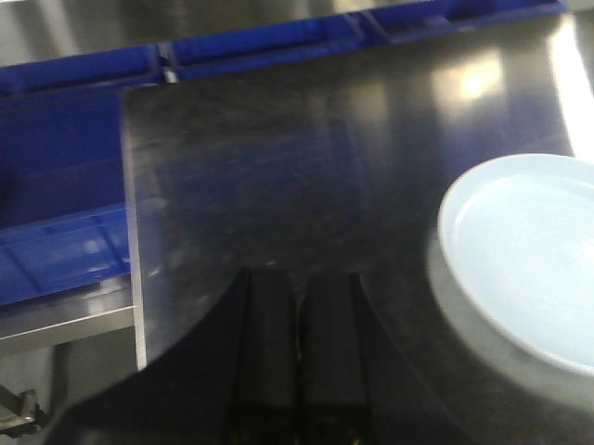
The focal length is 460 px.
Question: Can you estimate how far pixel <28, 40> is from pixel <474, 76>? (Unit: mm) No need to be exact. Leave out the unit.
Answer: 429

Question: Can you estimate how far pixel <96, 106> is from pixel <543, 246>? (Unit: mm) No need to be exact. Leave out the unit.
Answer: 791

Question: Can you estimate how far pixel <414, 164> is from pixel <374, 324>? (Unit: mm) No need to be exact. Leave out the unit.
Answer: 320

